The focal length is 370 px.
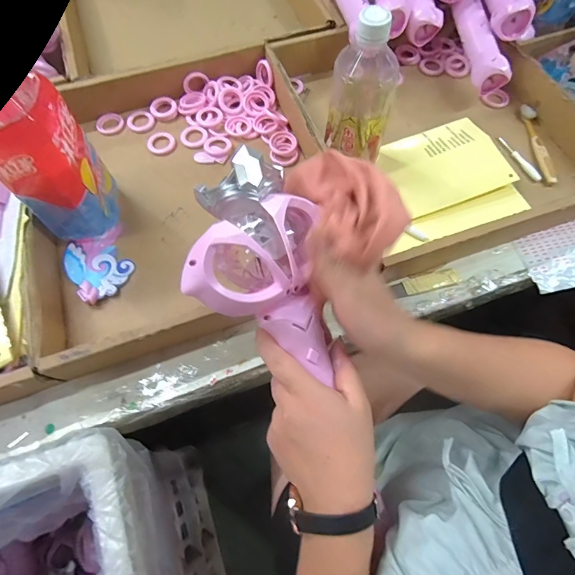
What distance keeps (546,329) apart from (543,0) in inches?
27.77

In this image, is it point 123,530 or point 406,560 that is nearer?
point 406,560

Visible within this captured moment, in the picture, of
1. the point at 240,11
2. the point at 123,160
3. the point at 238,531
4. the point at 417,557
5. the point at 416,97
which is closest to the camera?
the point at 417,557

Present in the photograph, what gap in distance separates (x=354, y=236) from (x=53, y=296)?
334 millimetres

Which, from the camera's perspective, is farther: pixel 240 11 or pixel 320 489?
pixel 240 11

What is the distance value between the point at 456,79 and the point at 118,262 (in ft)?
1.799

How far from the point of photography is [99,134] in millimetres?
509

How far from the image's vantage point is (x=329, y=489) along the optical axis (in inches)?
9.73

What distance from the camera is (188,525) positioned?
0.557 m

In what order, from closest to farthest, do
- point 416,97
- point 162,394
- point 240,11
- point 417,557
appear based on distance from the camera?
point 417,557 < point 162,394 < point 416,97 < point 240,11

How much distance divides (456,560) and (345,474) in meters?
0.080

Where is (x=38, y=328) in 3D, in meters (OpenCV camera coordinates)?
(-0.240, 0.040, 0.353)

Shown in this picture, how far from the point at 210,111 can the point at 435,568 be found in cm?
54.9

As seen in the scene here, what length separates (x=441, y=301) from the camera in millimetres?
424

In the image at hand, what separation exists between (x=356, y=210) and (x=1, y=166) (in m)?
0.313

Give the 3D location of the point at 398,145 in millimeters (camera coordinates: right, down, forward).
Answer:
(150, -191, 494)

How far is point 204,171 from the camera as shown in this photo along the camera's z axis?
0.484 metres

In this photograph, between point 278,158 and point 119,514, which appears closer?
point 119,514

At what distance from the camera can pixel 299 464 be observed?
25.8 cm

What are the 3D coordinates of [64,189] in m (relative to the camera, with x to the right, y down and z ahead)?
(-0.219, -0.096, 0.361)

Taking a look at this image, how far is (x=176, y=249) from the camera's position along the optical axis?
435 mm

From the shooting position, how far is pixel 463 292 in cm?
42.4

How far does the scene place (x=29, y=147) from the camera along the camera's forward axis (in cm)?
31.6
